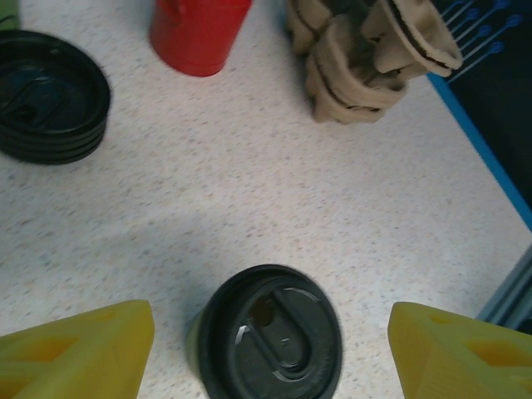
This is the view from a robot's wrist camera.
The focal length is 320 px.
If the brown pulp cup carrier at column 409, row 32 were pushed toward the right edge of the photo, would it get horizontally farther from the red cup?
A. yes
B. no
A
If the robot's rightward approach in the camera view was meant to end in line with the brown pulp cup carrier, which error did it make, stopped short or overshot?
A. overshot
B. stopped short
B
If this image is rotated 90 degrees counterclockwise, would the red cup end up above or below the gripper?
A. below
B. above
A
